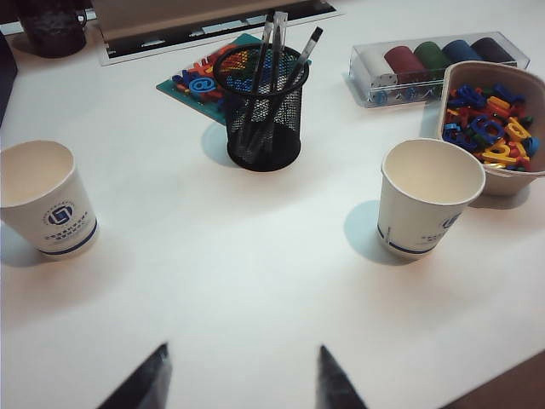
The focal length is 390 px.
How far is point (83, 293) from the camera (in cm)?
32.4
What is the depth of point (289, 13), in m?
0.654
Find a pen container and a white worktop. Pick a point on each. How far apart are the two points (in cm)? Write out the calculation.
Pen container: at (265, 108), depth: about 35.0 cm
White worktop: at (255, 282), depth: about 33.0 cm
Offset across the image: about 15.4 cm
Depth offset = 35.0 - 33.0 = 2.0 cm
Distance = sqrt(offset across the image^2 + depth offset^2) = sqrt(15.4^2 + 2.0^2) = 15.5 cm
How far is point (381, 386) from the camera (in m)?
0.276
